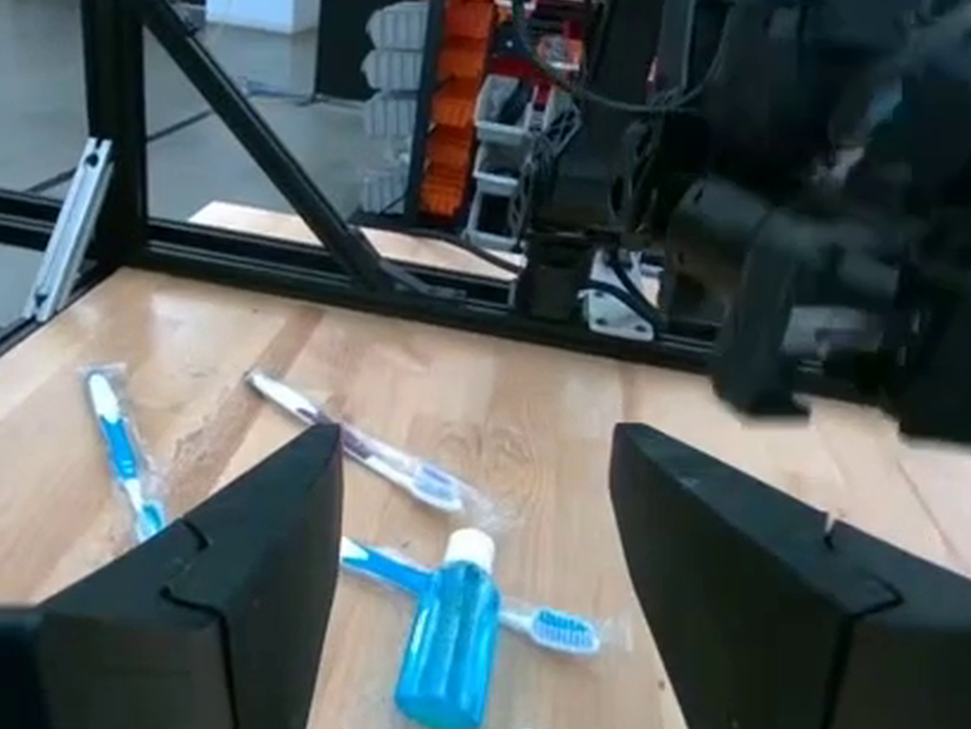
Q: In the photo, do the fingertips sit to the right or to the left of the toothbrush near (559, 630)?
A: left
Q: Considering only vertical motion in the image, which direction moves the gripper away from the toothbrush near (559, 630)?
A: up
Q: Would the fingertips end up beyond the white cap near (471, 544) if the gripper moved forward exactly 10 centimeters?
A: no
